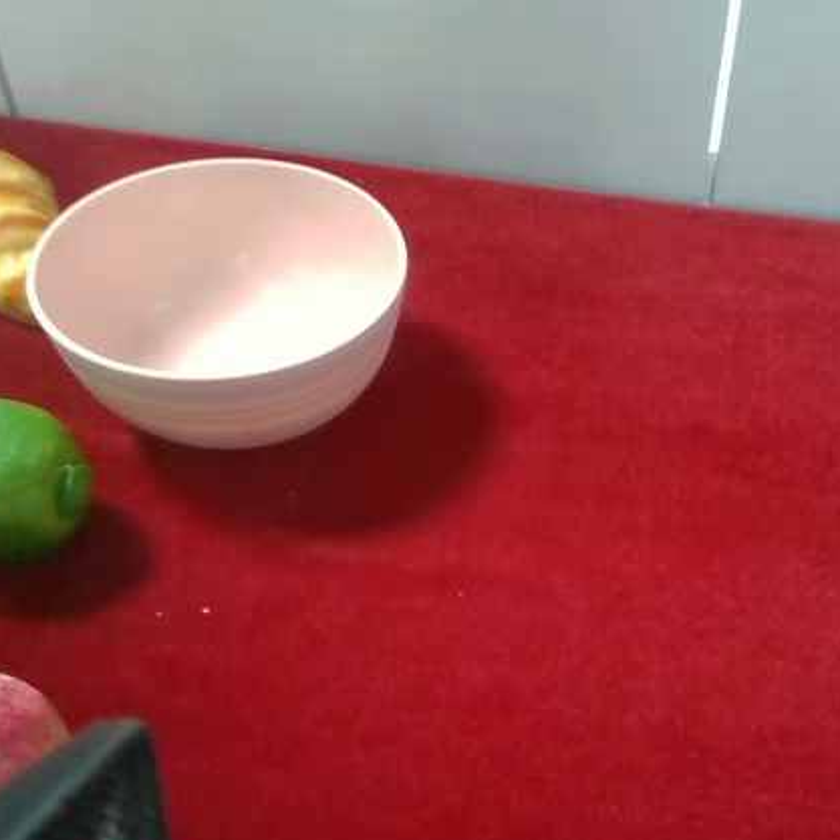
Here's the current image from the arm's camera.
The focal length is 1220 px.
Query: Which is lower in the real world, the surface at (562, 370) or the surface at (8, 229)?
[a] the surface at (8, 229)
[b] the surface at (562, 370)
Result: [b]
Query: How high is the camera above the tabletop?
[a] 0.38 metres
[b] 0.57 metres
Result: [a]
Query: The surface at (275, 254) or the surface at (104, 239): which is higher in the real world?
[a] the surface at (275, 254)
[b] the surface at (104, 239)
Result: [b]
